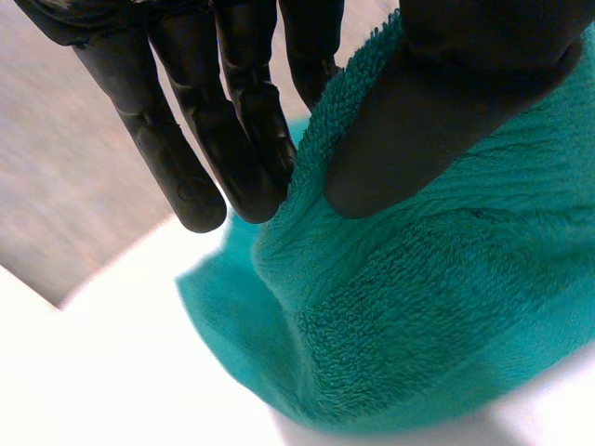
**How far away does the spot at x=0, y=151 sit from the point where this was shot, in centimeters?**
It's roughly 52.0 cm from the lens.

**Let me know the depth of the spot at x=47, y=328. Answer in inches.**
Roughly 20.9 in from the viewpoint.

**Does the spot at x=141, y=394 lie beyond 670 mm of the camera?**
nope

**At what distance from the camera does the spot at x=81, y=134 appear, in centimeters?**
The spot at x=81, y=134 sits about 55.0 cm away.

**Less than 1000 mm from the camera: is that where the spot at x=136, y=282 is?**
yep

